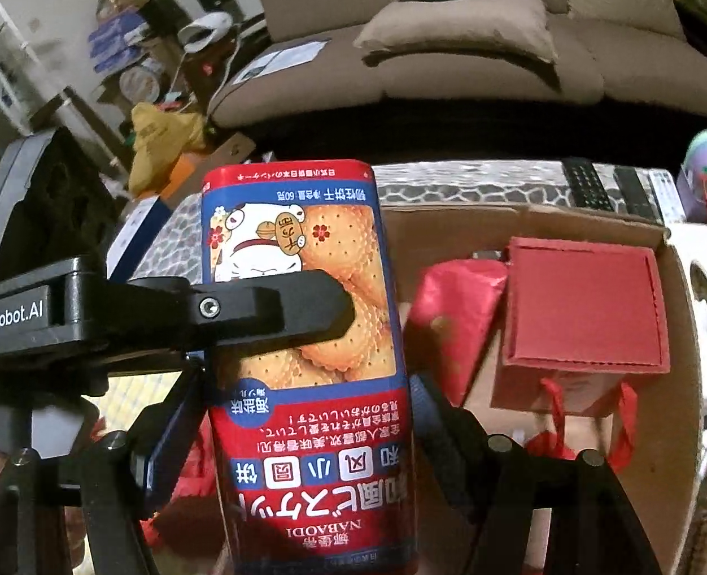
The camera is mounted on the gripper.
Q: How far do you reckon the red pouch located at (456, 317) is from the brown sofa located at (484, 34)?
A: 71.8 centimetres.
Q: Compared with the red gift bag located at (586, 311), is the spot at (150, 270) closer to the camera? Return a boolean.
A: False
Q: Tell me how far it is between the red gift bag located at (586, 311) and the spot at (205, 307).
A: 21.7 centimetres.
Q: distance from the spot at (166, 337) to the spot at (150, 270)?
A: 56.2 centimetres.
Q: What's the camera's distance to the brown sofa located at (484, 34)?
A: 60.1 centimetres.
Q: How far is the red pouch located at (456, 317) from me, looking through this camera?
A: 27.4 centimetres.
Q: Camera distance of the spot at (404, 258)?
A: 30.3 centimetres.
